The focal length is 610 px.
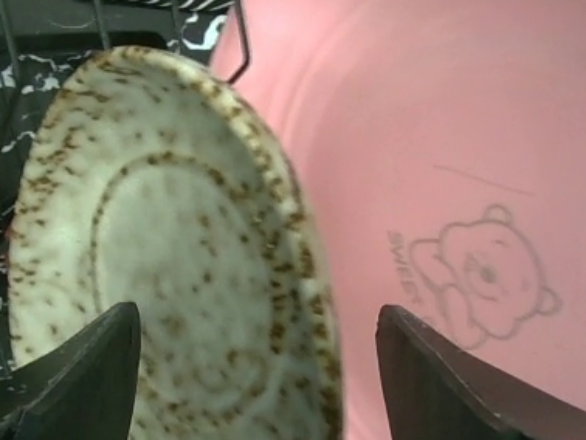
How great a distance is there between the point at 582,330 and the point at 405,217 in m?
0.053

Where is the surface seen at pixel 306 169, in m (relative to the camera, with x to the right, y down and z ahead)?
(0.004, -0.015, 0.186)

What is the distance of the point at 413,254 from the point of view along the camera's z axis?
17.4 cm

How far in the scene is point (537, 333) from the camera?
151mm

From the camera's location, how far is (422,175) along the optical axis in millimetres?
163

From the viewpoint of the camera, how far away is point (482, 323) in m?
0.162

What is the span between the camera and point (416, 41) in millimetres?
148

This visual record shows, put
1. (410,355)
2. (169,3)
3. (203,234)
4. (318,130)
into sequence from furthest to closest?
(169,3)
(318,130)
(203,234)
(410,355)

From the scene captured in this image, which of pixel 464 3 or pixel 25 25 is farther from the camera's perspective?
pixel 25 25

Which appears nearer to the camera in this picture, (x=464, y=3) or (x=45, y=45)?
(x=464, y=3)

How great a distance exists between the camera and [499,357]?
0.161m

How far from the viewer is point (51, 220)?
16.2 centimetres

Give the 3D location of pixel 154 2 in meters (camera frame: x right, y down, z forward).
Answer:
(-0.098, -0.154, 0.428)

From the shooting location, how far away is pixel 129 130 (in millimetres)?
140

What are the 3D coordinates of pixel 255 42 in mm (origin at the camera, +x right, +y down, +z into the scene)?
(-11, -49, 170)

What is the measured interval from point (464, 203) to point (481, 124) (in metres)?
0.022

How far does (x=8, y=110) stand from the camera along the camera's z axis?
36.2 centimetres

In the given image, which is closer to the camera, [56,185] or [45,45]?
[56,185]

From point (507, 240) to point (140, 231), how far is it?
9.1 cm

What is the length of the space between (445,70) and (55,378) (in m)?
0.109

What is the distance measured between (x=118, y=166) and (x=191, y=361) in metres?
0.051

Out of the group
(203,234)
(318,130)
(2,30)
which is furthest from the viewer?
(2,30)

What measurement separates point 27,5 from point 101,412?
1.114ft
